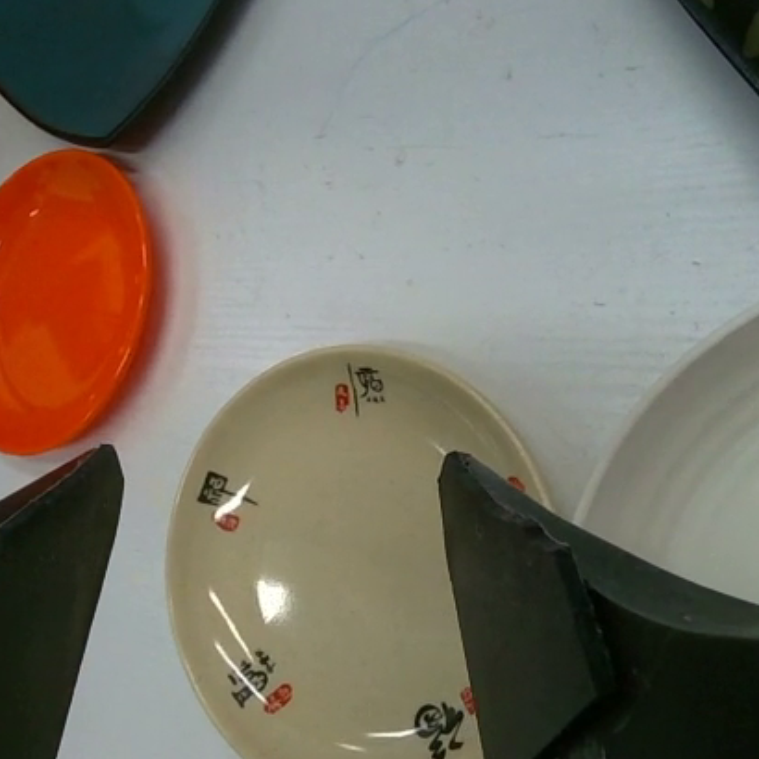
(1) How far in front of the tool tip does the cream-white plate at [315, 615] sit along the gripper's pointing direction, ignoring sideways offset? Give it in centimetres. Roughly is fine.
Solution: 2 cm in the pointing direction.
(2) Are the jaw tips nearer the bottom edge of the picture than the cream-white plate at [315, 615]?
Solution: No.
